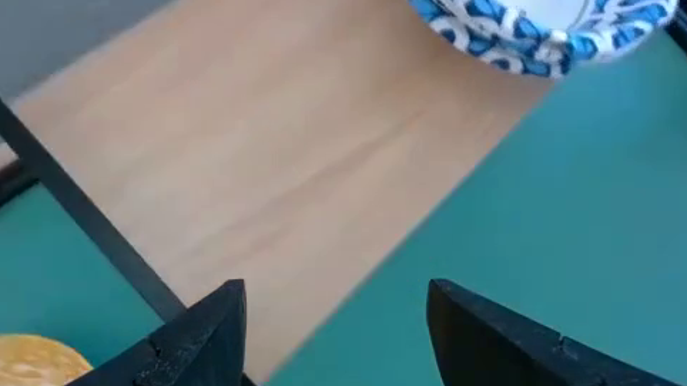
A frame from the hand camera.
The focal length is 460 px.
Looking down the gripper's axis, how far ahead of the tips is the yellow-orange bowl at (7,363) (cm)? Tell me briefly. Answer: Something like 16.6 cm.
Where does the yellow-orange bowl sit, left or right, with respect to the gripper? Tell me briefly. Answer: Left, judging by the image.
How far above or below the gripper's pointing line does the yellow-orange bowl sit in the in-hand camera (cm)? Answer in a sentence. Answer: Go 14.5 cm down.
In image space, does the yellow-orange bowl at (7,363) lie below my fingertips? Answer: Yes.
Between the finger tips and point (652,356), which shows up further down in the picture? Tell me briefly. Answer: In the picture, point (652,356) appears further down.
